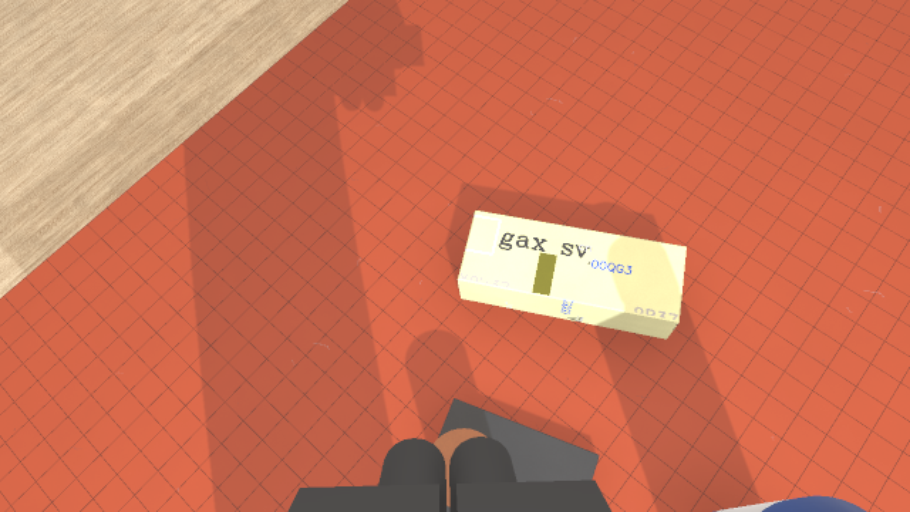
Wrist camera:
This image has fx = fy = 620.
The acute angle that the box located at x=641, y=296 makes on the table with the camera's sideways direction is 14°.
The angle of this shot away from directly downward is 25°.
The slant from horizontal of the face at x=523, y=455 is 0°.
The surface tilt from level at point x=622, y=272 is 0°.
